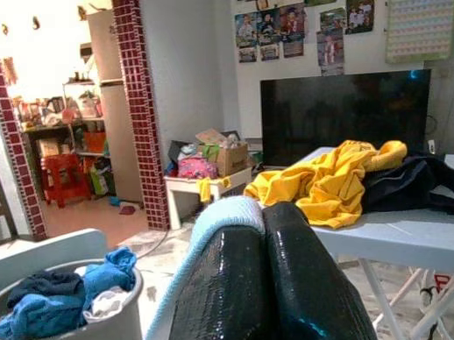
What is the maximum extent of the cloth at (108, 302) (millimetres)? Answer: 111
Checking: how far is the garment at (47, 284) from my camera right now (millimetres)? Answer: 750
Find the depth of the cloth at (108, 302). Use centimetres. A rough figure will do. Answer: 76
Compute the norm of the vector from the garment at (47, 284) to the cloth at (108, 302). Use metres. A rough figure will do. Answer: 0.13
